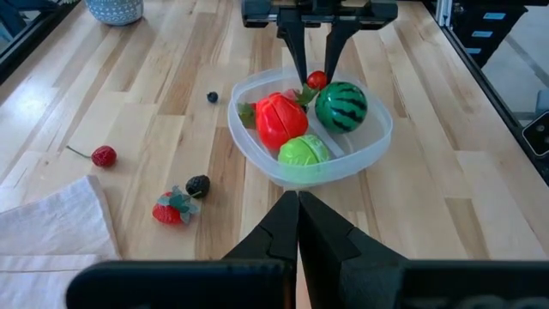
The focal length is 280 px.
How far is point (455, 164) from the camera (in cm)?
34.4
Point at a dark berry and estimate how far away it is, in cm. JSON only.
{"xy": [197, 184], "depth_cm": 29.4}
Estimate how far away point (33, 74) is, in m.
0.42
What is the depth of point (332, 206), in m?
0.30
